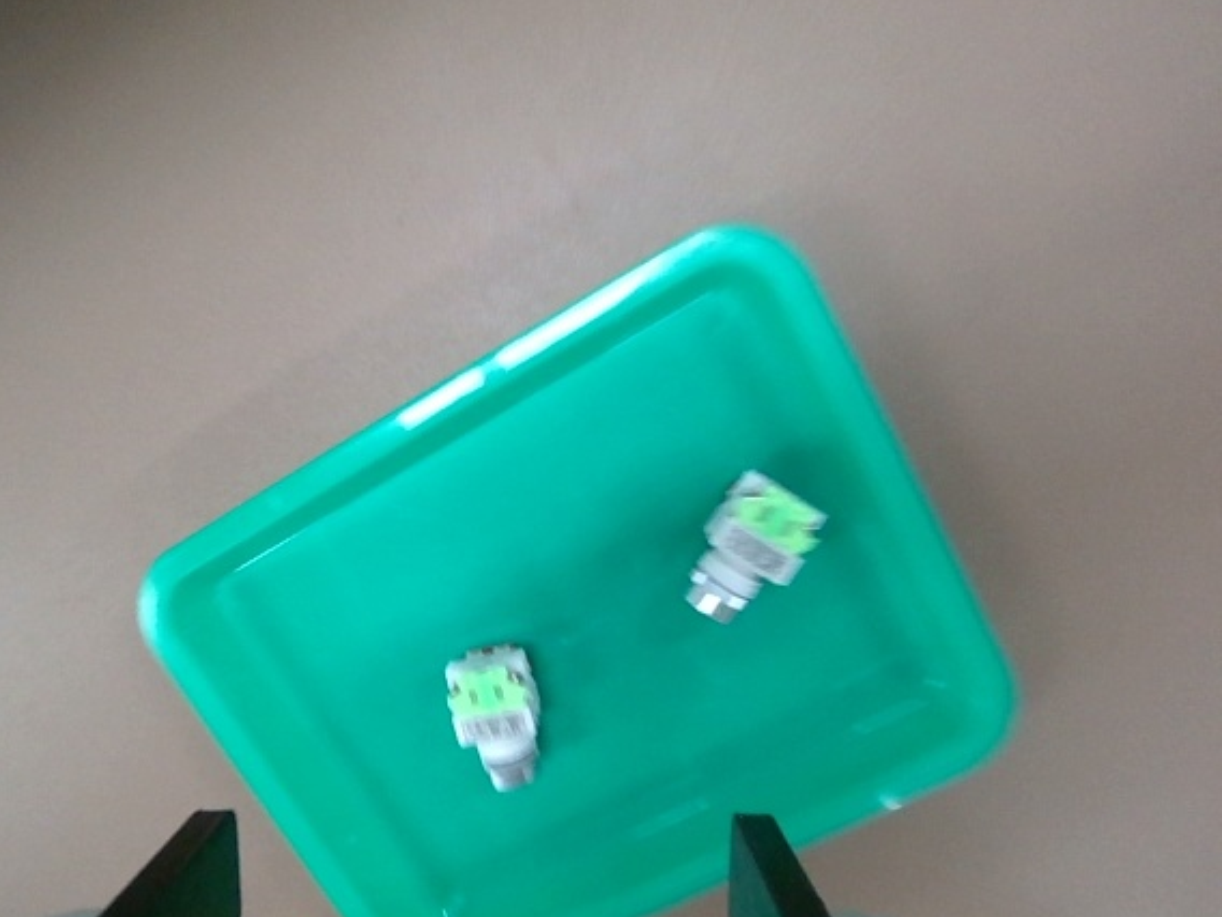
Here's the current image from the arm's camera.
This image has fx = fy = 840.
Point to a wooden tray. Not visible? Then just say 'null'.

null

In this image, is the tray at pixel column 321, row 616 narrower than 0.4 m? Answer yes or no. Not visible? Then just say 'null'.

yes

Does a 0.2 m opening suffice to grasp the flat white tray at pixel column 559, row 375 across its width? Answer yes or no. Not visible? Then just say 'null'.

null

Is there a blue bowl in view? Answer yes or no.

no

